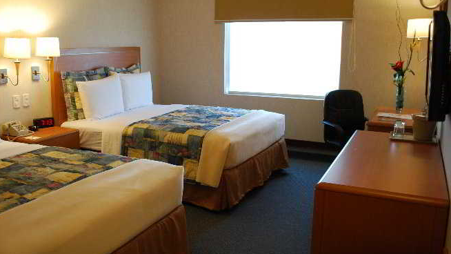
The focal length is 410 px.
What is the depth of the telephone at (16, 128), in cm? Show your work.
Opposite edges: (1, 131), (31, 131)
Actual size parallel to the image plane ≈ 26.6 cm
Apparent size = 31 - 1 = 30 px
Depth = focal length · actual size / apparent size = 410 · 26.6 / 30 = 363.5 cm
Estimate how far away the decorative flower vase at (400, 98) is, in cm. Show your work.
Opposite edges: (400, 84), (399, 112)
Actual size parallel to the image plane ≈ 26.8 cm
Apparent size = √((400 - 399)² + (112 - 84)²) = 28 px
Depth = focal length · actual size / apparent size = 410 · 26.8 / 28 = 392.4 cm
